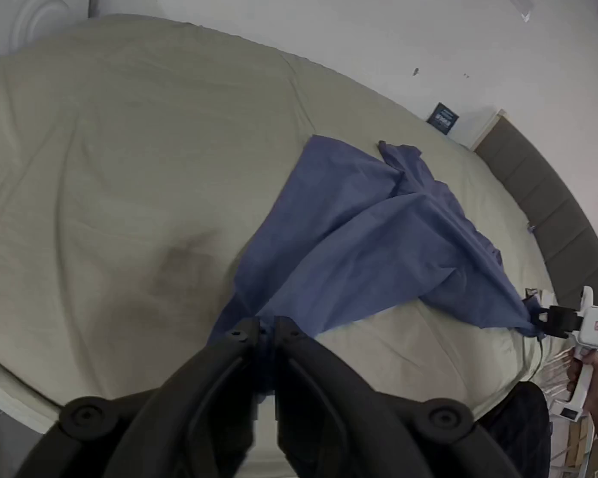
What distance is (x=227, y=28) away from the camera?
30.31 inches

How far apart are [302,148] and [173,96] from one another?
0.21 metres

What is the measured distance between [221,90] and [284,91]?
0.15 meters

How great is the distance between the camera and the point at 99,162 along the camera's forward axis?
187mm

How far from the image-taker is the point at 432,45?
76.0 cm

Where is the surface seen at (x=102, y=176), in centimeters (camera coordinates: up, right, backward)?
(5.8, -19.3, -18.2)

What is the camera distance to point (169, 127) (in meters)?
0.25

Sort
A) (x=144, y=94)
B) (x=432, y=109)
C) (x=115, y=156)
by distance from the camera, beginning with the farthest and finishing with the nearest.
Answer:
(x=432, y=109) → (x=144, y=94) → (x=115, y=156)

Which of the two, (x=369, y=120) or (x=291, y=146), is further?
(x=369, y=120)

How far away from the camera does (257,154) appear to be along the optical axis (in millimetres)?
293

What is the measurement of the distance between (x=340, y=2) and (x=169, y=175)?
105.5cm

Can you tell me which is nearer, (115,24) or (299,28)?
(115,24)

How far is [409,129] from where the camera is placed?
70.5 cm

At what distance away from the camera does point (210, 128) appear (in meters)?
0.28

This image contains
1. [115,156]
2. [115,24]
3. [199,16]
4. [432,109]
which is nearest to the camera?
[115,156]

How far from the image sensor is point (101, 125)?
8.17 inches

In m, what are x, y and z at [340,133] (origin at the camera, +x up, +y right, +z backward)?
(0.198, 0.082, -0.431)

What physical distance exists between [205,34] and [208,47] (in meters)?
0.17

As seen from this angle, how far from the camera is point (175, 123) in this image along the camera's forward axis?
261 millimetres

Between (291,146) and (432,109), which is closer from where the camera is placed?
(291,146)

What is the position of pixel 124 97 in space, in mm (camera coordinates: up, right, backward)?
(198, -245, -245)

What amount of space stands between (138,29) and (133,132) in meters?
0.54

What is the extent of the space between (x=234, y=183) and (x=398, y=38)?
1.08 metres
